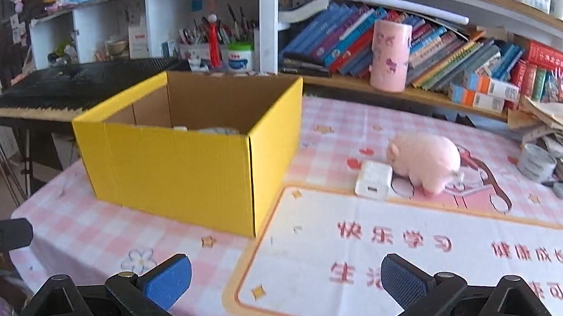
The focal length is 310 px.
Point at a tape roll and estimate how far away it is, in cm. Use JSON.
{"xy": [536, 164], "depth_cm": 41.9}
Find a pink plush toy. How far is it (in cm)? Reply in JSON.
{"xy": [429, 160], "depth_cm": 36.5}
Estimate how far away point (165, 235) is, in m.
0.317
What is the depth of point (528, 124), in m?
0.517
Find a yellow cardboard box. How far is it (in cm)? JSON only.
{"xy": [213, 180], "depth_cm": 28.6}
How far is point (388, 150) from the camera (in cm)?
41.1
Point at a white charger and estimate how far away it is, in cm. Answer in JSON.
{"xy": [374, 179], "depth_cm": 37.2}
